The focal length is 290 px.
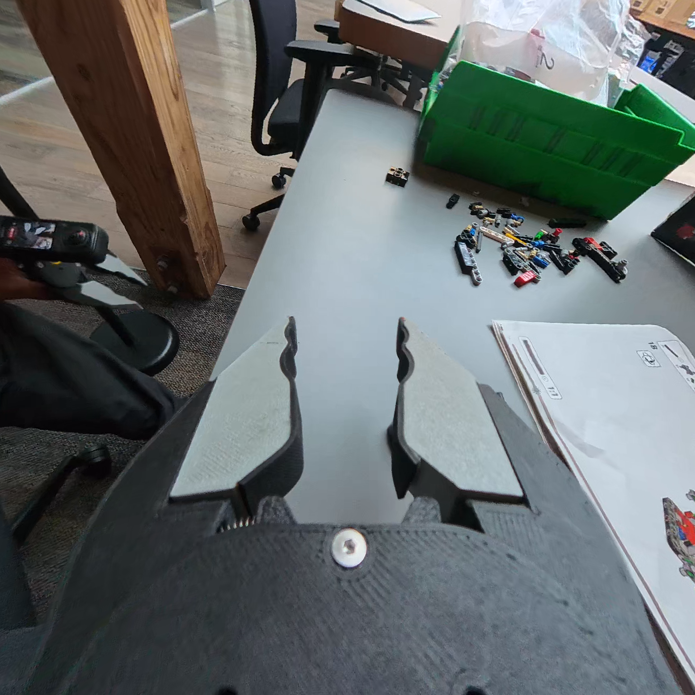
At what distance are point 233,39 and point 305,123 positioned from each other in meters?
3.022

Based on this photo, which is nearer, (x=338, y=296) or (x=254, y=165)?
(x=338, y=296)

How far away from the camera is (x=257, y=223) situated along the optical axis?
1.268 metres

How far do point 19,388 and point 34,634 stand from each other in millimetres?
282

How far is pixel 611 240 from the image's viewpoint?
14.33 inches

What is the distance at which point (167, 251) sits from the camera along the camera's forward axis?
2.861 feet

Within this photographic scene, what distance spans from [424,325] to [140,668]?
0.220m

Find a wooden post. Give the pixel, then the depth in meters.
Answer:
(124, 143), 0.639 meters

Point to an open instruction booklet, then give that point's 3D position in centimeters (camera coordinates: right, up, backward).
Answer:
(609,406), at (19.5, -4.4, -21.7)

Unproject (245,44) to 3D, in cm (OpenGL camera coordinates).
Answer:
(-93.5, 278.3, -267.6)

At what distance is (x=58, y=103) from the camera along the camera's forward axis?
1.565 m

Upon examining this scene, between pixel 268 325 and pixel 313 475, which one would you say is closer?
pixel 313 475

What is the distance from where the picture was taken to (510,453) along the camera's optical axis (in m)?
0.071

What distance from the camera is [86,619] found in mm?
45

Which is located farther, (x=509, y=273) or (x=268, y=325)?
(x=509, y=273)

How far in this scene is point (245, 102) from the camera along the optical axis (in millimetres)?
1998

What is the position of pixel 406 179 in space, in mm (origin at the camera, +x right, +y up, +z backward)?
(68, 193, -336)

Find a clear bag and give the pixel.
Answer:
(541,49)

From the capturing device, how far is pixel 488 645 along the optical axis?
1.57 inches

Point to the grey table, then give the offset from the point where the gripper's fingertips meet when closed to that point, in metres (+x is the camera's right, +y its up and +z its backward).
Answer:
[349,240], offset (0.003, 0.085, -0.117)

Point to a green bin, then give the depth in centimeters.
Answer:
(545, 146), 33.7 centimeters

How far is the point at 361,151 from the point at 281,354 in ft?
1.204
